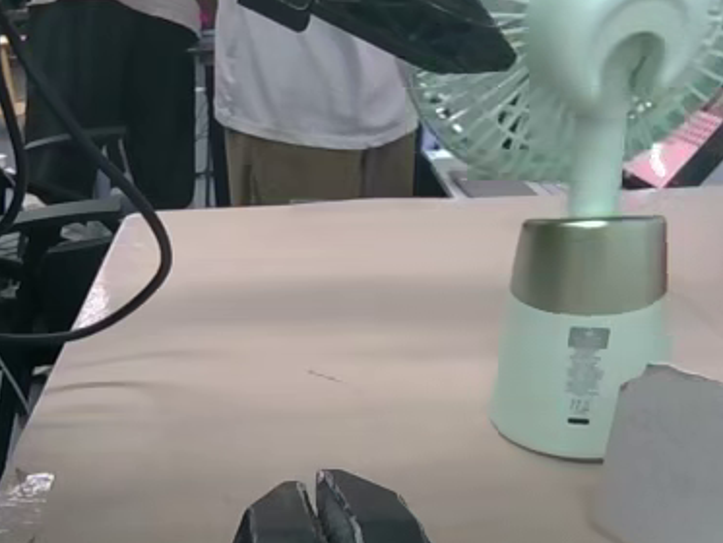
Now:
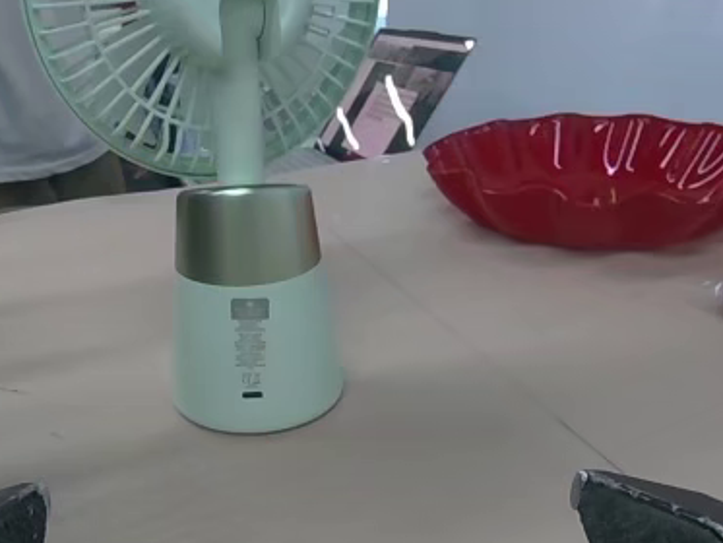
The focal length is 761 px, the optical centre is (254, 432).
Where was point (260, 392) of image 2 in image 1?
[587, 419]
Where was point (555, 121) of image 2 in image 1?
out of view
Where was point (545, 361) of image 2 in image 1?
out of view
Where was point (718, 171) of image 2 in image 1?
out of view
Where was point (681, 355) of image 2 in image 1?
out of view
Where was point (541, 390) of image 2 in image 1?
out of view
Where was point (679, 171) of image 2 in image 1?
out of view
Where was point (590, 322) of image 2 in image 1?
out of view
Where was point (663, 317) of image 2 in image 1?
out of view
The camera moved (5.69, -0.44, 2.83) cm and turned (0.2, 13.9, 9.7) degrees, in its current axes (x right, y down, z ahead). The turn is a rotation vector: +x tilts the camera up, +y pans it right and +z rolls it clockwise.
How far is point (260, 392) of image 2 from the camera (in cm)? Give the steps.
Match in image 1: (587, 419)
Lens distortion: small
With the camera's turn undone = (587, 419) rotated by (-0.2, -13.9, -9.7) degrees = (379, 385)
Shift in x = 379 - 260 = 119 px
Pixels from centre = 379 - 254 = 125 px
Depth = (focal length * move right - pixels from centre * move ahead) / shift = (761 * 5.69 - 125 * 2.83) / 119 = (4330.09 - 353.75) / 119 = 3976.34 / 119 = 33.4 cm
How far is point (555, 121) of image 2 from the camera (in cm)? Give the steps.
Match in image 1: out of view, so can't triangulate
Depth by eye ≈ 62.2 cm
